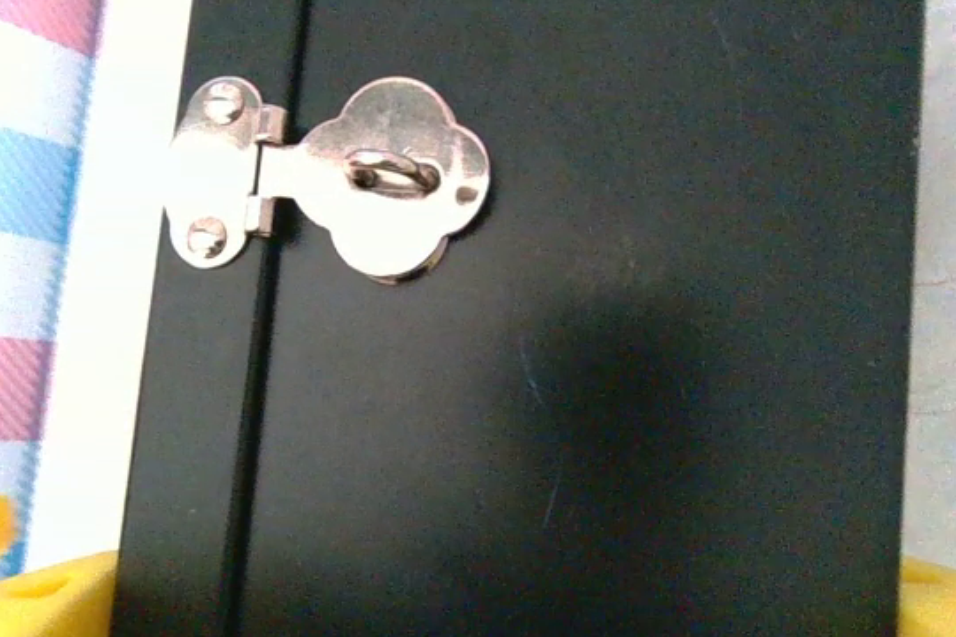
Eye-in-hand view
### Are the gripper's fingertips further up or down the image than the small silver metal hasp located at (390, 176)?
Down.

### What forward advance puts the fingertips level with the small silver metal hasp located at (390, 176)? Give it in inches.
0.3 inches.

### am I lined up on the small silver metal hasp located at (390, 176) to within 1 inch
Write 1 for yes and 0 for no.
0

